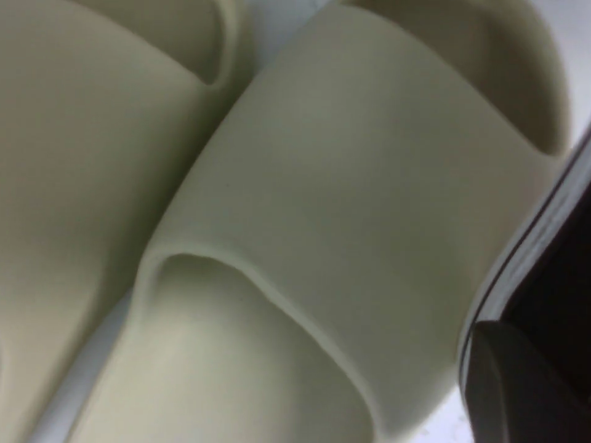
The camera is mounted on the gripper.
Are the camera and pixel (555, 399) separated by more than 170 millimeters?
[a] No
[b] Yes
a

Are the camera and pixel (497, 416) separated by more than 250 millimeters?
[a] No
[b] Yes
a

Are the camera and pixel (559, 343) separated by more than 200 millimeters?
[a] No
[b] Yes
a

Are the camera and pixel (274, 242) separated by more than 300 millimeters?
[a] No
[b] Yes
a

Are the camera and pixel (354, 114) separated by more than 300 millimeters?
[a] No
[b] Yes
a

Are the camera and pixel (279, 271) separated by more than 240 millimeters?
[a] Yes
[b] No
b

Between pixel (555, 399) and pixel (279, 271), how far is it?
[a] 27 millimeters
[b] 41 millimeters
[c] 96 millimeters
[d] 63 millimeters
d

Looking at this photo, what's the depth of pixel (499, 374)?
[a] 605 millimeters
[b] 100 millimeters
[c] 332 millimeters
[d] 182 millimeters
b

